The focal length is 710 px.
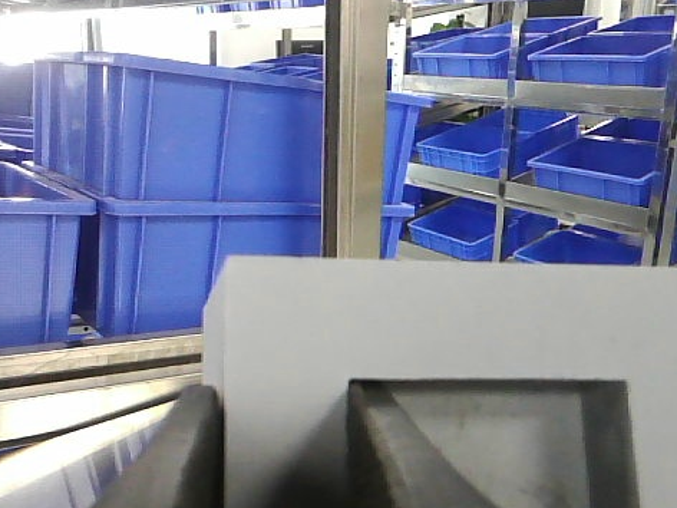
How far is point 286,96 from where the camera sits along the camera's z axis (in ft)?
2.875

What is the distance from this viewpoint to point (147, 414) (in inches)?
29.04

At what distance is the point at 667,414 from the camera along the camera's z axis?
11.3 cm

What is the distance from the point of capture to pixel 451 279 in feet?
0.369

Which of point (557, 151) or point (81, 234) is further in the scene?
point (557, 151)

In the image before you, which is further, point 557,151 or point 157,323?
point 557,151

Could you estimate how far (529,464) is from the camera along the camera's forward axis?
11.6 centimetres

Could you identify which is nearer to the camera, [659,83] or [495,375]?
[495,375]

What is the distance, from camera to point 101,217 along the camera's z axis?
0.794 metres

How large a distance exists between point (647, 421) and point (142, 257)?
75.3cm

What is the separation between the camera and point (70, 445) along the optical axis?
0.658m

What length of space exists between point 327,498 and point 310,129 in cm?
82.8

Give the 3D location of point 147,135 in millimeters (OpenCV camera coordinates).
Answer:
(-214, -133, 782)

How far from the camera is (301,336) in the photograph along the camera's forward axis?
0.353ft

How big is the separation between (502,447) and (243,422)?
0.042 metres

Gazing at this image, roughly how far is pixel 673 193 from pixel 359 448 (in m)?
2.680

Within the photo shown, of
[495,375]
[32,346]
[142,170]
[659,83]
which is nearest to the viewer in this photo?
[495,375]

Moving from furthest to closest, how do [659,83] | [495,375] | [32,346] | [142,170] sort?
1. [659,83]
2. [142,170]
3. [32,346]
4. [495,375]

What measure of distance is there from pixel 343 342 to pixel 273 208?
793 mm

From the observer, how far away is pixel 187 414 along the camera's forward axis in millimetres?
108

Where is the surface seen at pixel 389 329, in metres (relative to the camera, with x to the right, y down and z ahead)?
(0.008, 0.012, 0.110)

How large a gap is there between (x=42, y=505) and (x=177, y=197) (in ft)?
1.233

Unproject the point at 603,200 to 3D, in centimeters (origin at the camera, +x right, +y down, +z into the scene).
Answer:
(97.8, -20.0, 273.8)
